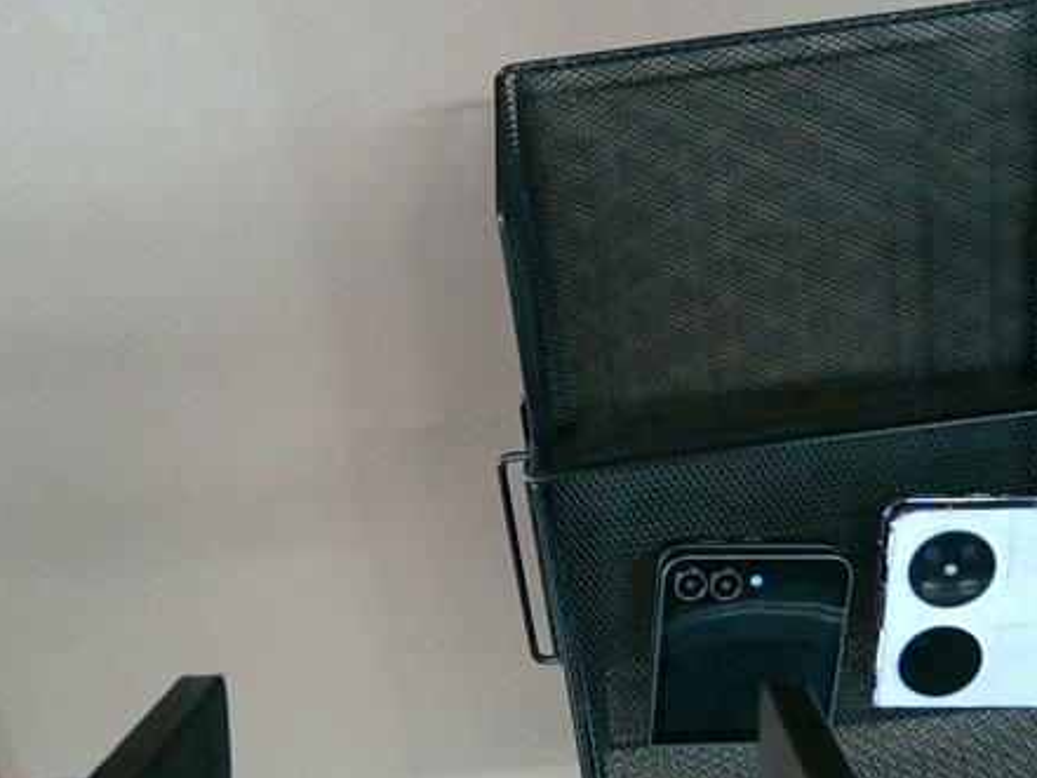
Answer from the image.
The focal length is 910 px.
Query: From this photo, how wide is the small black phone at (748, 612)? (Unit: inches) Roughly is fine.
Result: 3 inches
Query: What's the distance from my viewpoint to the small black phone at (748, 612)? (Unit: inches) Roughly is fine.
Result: 13 inches
